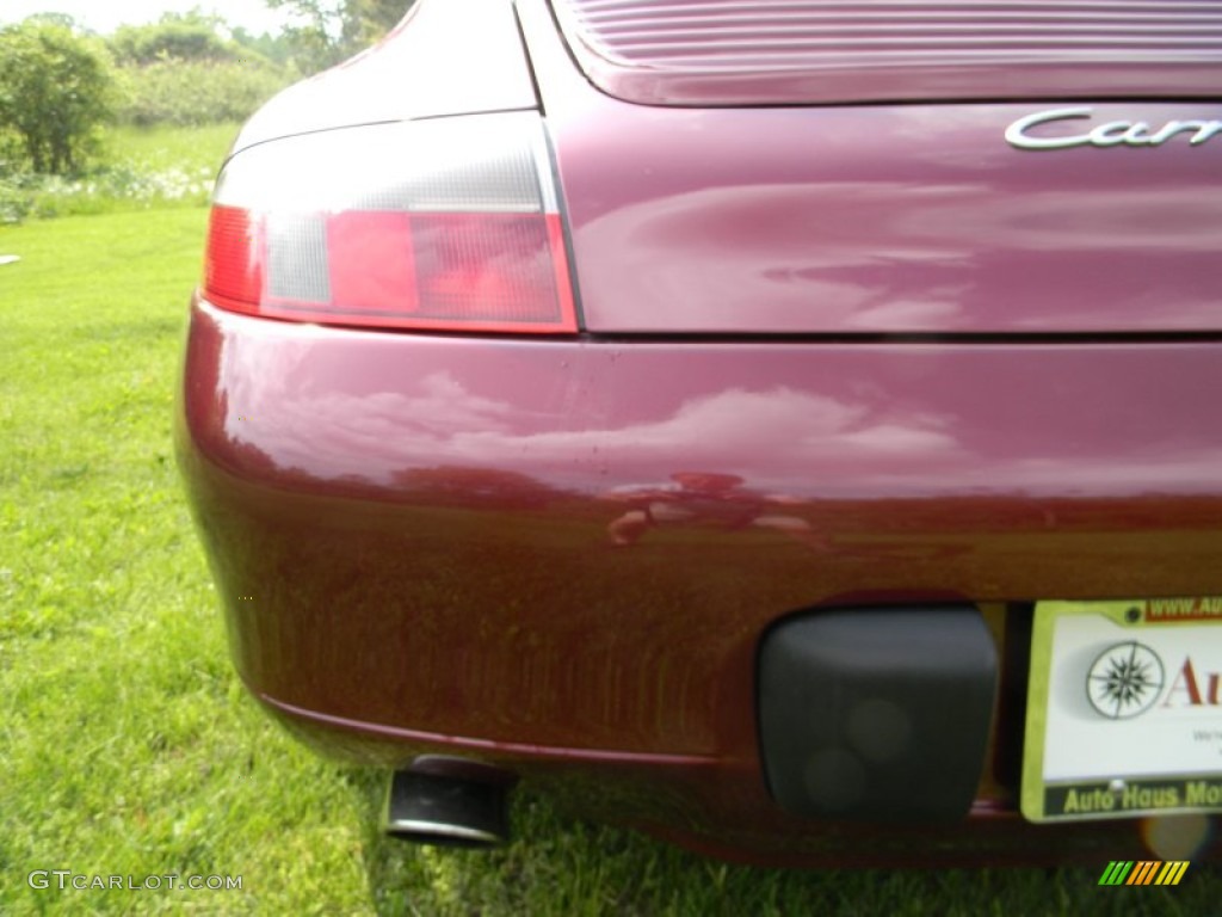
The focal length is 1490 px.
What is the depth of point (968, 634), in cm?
101.4
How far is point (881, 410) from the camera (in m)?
1.008
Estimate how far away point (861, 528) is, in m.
1.001
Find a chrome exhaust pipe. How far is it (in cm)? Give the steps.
Pixel: (450, 804)
Edge pixels: (388, 801), (507, 806)
Apparent span = sqrt((507 - 388)**2 + (806 - 801)**2) = 119 px
Real span ~ 9.3 cm
Distance from the camera = focal length * real span / apparent span = 1490 * 9.3 / 119 = 116.4 cm
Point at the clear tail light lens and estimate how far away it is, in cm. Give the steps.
Pixel: (395, 231)
Edge pixels: (211, 231), (560, 226)
Apparent span = sqrt((560 - 211)**2 + (231 - 226)**2) = 349 px
Real span ~ 25.7 cm
Distance from the camera = focal length * real span / apparent span = 1490 * 25.7 / 349 = 109.7 cm
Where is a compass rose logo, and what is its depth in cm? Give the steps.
Pixel: (1124, 679)
Edge pixels: (1097, 711), (1153, 651)
Apparent span = sqrt((1153 - 1097)**2 + (711 - 651)**2) = 82 px
Real span ~ 5.9 cm
Distance from the camera = focal length * real span / apparent span = 1490 * 5.9 / 82 = 107.2 cm
